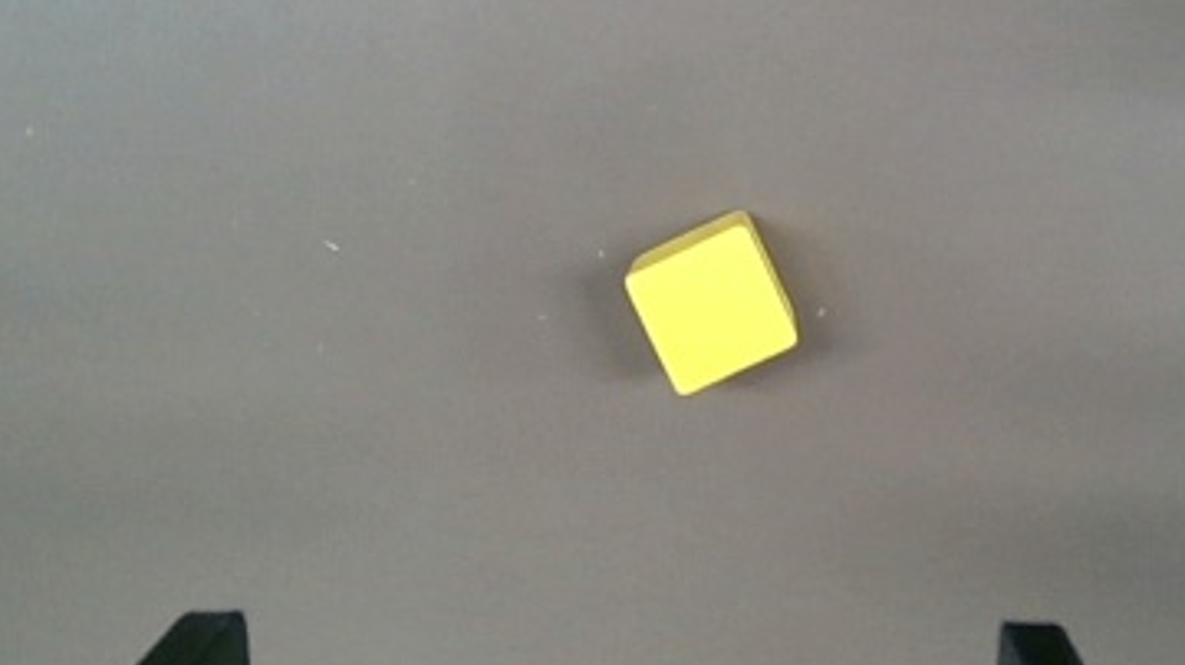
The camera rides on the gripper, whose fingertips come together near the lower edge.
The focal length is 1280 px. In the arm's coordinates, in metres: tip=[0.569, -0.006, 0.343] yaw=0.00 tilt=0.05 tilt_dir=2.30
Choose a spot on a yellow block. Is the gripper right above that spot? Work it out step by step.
Yellow block: at (706, 291)
Going straight down, the gripper lands at: (711, 288)
Offset right in the picture ≈ -0.002 m
Offset up in the picture ≈ -0.001 m
Picture right, in the arm's axes = (cos(yaw), sin(yaw)) = (cos(0.00), sin(0.00)) = (1.000, 0.000)
Picture up, in the arm's axes = (-sin(yaw), cos(yaw)) = (0.000, 1.000)
Move = offset right × picture right + offset up × picture up = -0.002 × (1.000, 0.000) + (-0.001) × (0.000, 1.000) = (-0.002, -0.001) m
Target = tip + move = (0.569, -0.006) + (-0.002, -0.001) = (0.567, -0.007) m
Length of the move = √((-0.002)² + (-0.001)²) = 0.002 m
Lined up (within 0.02 m)? 0.002 < 0.02, so yes
